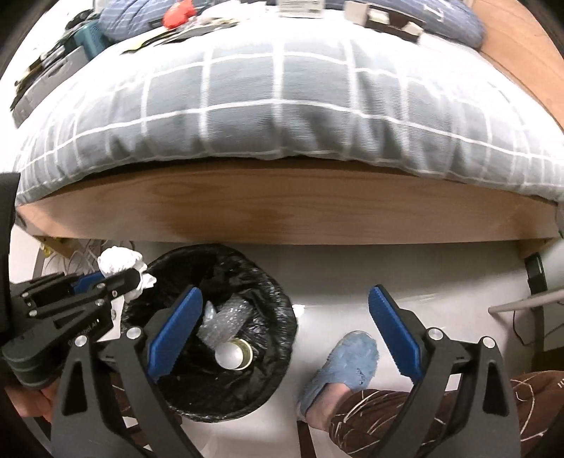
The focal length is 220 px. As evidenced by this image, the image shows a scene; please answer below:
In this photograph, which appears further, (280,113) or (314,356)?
(314,356)

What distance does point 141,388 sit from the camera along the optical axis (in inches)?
1.52

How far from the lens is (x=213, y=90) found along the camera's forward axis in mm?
113

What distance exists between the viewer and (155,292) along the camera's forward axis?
331mm

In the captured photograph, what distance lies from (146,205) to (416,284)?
652 mm

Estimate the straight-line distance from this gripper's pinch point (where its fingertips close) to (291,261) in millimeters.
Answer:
446

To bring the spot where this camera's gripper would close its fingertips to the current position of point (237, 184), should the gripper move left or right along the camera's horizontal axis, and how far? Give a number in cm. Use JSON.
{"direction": "left", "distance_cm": 4.9}

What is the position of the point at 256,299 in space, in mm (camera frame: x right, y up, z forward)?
(-53, -120, 358)

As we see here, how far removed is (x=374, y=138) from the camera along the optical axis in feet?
0.435

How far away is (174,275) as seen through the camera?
34.9cm

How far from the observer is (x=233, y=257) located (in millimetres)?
318

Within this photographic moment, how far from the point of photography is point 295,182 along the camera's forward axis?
0.200 meters

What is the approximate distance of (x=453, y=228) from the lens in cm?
27.3

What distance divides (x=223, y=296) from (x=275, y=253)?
198 mm

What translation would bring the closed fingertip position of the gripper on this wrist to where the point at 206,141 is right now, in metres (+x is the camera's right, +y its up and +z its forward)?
(-0.056, 0.096, 0.002)

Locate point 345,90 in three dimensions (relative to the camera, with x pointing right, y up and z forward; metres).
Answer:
(0.038, 0.089, 0.116)

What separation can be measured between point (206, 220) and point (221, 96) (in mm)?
178

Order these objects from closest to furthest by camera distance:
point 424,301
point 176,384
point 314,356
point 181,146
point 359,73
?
point 359,73
point 181,146
point 176,384
point 314,356
point 424,301

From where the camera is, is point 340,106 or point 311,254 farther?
point 311,254

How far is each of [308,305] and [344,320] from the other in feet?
0.328

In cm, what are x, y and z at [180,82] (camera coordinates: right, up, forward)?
(-7.4, 10.1, 11.1)

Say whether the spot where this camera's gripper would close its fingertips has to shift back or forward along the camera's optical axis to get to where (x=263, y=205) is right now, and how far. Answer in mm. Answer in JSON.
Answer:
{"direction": "forward", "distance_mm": 107}

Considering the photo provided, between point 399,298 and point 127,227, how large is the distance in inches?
25.34

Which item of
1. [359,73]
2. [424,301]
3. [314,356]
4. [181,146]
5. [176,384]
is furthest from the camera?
[424,301]

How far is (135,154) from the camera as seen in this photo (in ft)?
0.454

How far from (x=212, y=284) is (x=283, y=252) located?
23.3 cm

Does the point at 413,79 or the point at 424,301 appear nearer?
the point at 413,79
